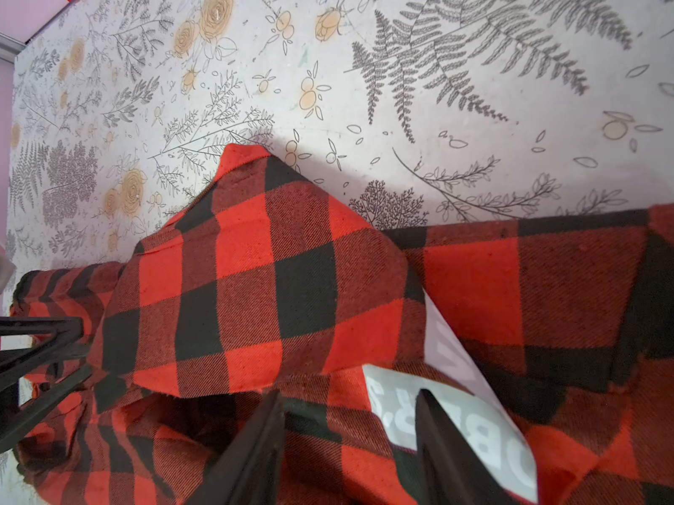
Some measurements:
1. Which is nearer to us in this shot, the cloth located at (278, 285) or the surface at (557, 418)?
the surface at (557, 418)
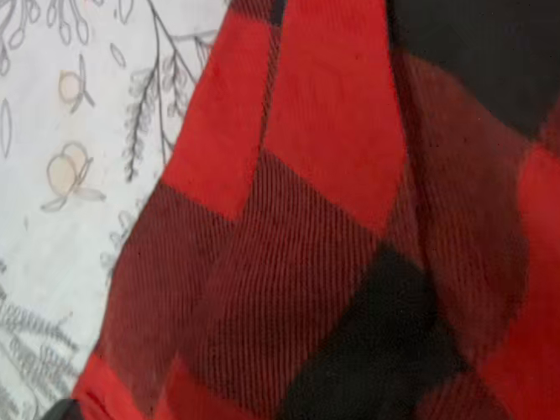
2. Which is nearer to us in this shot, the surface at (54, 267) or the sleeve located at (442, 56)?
the sleeve located at (442, 56)
